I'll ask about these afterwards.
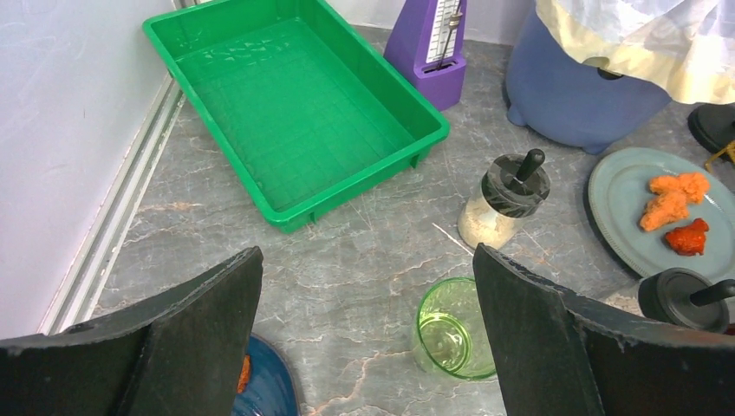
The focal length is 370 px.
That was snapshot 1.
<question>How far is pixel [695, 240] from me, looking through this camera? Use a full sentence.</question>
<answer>From where the picture was taken, pixel [695, 240] is about 43.9cm away.</answer>
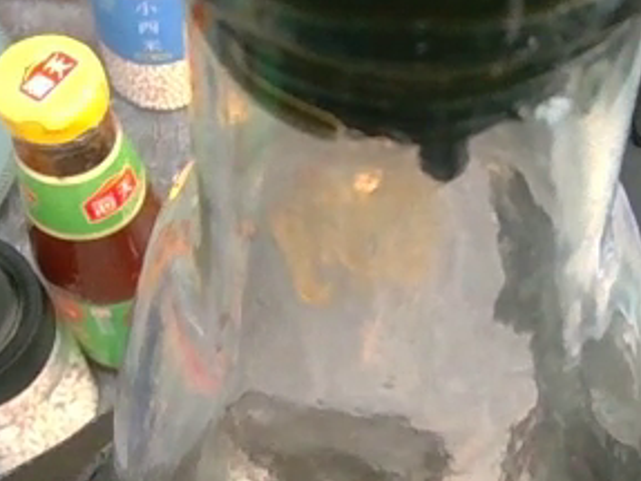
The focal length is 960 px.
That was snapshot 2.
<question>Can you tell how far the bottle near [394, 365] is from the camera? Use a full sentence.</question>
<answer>From where the picture was taken, the bottle near [394, 365] is about 7.8cm away.</answer>
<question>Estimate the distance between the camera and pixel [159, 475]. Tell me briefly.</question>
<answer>Pixel [159, 475] lies at roughly 9.1cm from the camera.</answer>
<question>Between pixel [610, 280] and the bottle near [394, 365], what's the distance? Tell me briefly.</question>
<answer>distance from pixel [610, 280] to the bottle near [394, 365] is roughly 2.1cm</answer>
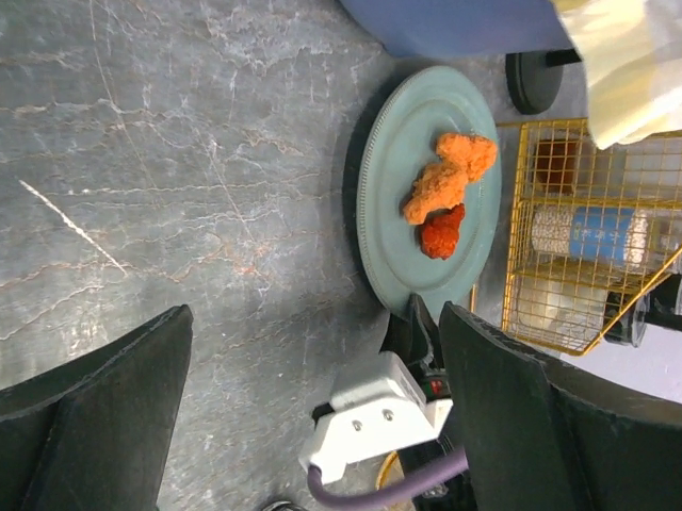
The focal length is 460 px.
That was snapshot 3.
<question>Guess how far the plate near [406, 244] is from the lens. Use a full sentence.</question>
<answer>The image puts the plate near [406, 244] at a depth of 40.3cm.</answer>
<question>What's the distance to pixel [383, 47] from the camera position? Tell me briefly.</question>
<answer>The image puts pixel [383, 47] at a depth of 35.8cm.</answer>
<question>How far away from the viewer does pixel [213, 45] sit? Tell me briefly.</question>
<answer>The camera is separated from pixel [213, 45] by 26.1cm.</answer>
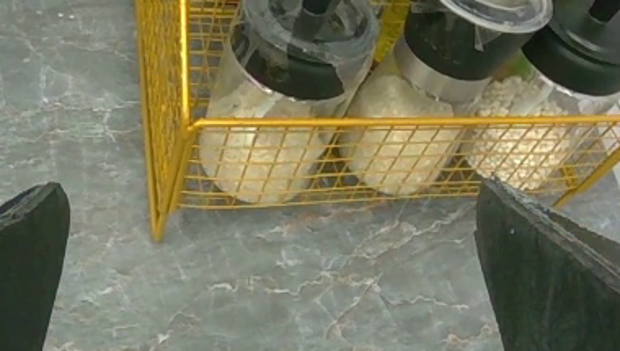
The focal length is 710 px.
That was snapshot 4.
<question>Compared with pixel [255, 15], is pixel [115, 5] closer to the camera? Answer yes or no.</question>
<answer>no</answer>
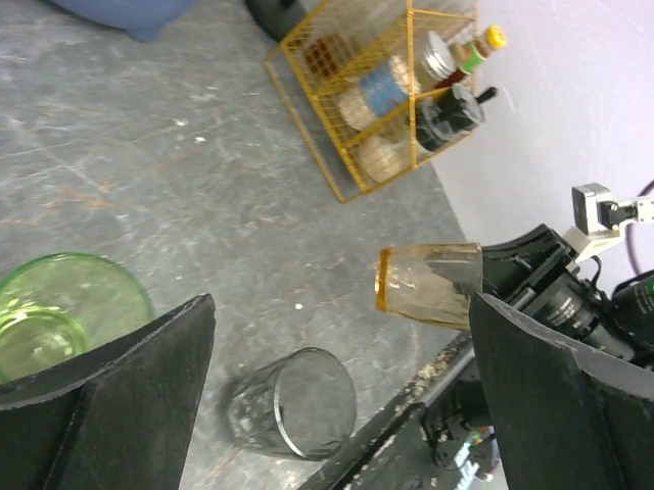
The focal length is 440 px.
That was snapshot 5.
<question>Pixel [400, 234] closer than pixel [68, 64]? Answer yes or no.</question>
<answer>no</answer>
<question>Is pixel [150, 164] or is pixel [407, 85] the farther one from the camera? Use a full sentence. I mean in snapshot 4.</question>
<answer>Comparing how far pixel [150, 164] and pixel [407, 85] are from the camera, the farther is pixel [150, 164].</answer>
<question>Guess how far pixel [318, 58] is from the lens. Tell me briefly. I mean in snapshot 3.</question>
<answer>Pixel [318, 58] sits 31.5cm from the camera.</answer>
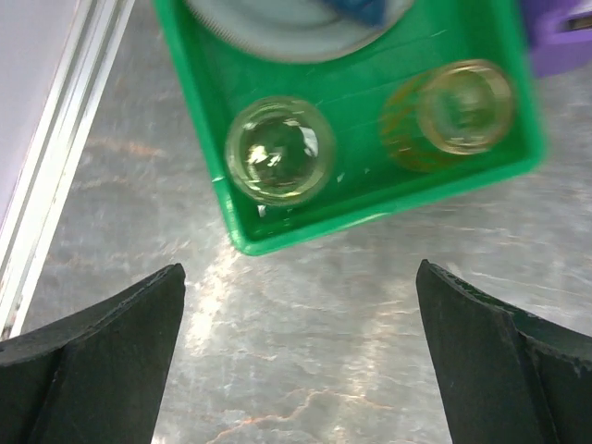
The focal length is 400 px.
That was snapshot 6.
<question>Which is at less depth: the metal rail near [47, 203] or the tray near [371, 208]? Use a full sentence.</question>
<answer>Depth-wise, of the metal rail near [47, 203] and the tray near [371, 208], the nearer is the tray.</answer>
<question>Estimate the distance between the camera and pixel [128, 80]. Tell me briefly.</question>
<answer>Pixel [128, 80] has a depth from the camera of 35.1cm.</answer>
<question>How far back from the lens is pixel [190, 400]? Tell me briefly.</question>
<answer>Pixel [190, 400] lies at roughly 37.9cm from the camera.</answer>
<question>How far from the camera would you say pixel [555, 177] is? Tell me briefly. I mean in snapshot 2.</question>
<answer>Measured from the camera, pixel [555, 177] is 6.8cm away.</answer>
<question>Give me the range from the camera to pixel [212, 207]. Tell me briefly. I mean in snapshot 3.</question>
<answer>In camera coordinates, pixel [212, 207] has a depth of 27.7cm.</answer>
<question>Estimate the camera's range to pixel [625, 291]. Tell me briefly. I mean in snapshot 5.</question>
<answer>In camera coordinates, pixel [625, 291] has a depth of 37.9cm.</answer>
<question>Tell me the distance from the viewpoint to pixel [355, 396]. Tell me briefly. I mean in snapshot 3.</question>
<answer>Pixel [355, 396] lies at roughly 24.7cm from the camera.</answer>
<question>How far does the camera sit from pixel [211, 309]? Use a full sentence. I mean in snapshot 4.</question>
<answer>By my estimate, pixel [211, 309] is 37.8cm from the camera.</answer>
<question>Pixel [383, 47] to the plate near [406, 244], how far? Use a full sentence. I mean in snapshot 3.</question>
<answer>Measured point to point, pixel [383, 47] and the plate near [406, 244] are 16.1cm apart.</answer>
